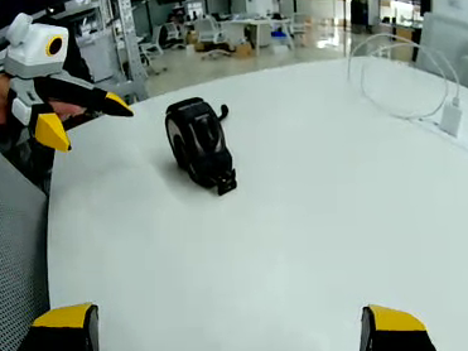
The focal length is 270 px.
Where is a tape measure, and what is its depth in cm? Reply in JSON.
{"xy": [199, 142], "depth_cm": 27.3}
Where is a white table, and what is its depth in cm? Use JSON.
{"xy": [328, 232], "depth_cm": 21.7}
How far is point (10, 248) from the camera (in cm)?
20.6
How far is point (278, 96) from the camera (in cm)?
50.8
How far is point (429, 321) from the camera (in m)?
0.131
